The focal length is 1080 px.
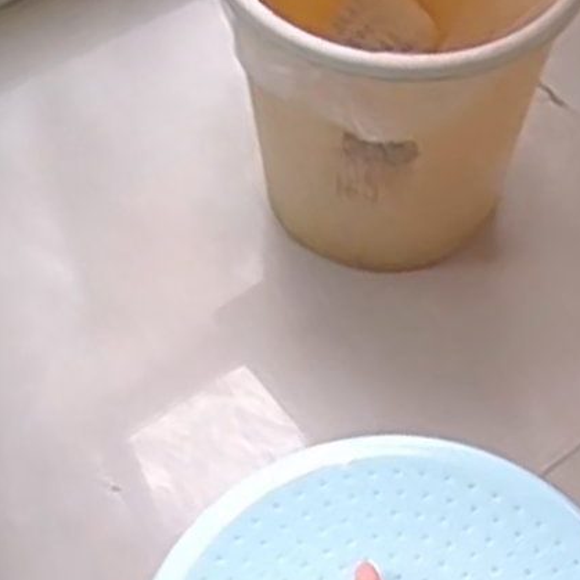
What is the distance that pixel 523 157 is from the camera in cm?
93.5

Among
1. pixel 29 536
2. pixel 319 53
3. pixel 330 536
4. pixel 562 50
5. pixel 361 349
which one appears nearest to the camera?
pixel 330 536

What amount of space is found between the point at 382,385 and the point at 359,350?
0.034 metres

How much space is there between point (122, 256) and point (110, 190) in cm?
6.6

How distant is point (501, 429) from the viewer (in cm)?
83.5

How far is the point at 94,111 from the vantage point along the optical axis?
96.6cm

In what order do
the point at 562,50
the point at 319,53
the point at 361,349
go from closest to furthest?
the point at 319,53 → the point at 361,349 → the point at 562,50

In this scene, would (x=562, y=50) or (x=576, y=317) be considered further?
(x=562, y=50)

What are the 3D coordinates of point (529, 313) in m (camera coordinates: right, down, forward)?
(0.193, 0.019, 0.862)

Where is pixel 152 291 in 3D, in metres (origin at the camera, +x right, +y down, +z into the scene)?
(-0.111, 0.001, 0.890)

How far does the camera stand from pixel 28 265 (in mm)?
863

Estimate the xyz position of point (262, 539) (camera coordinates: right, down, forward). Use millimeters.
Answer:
(-13, 119, 516)

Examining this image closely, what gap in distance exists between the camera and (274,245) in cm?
91.3

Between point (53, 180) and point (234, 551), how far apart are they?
482 millimetres

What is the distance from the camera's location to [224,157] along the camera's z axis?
94.9cm

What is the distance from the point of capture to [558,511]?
1.700ft

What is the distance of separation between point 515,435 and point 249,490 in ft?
1.172

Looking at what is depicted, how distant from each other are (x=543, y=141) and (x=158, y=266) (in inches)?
13.87

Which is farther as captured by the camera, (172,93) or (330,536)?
(172,93)

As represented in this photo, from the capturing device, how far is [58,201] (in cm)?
90.5

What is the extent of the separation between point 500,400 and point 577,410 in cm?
6.1

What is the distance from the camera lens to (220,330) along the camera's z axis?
2.878ft

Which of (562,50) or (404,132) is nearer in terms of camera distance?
(404,132)
